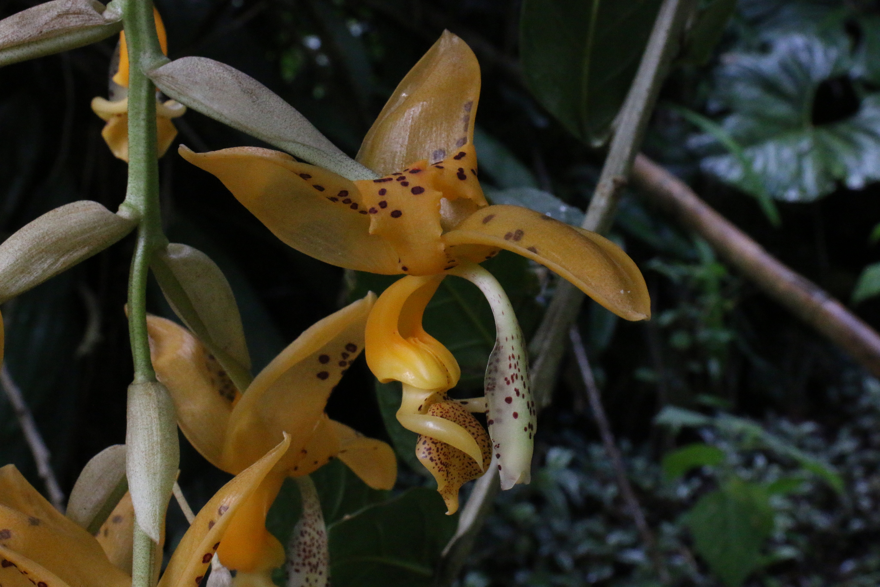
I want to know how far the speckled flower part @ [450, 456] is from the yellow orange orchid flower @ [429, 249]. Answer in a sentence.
The distance is about 3.9 cm.
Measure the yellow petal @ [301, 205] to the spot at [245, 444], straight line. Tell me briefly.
Best guess: 5.6 cm.
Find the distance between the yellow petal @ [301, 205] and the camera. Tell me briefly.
Close to 20.7 cm.
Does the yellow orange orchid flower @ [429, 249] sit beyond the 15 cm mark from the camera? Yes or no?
yes
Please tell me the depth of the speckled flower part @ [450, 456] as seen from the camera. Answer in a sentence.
Its depth is about 20.7 cm.
